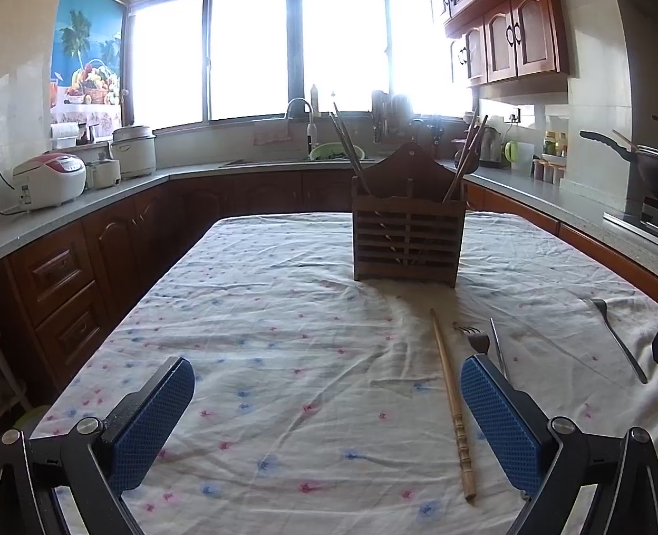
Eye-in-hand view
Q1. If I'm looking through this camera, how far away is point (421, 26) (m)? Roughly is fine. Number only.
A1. 1.83

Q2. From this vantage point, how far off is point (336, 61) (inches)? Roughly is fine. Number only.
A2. 77

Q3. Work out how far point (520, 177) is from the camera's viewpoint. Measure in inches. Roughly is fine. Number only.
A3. 48

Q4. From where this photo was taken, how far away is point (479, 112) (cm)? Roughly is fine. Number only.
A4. 204

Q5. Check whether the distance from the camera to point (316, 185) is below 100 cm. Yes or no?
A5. No

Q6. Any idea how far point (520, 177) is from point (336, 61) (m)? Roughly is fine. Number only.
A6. 1.50

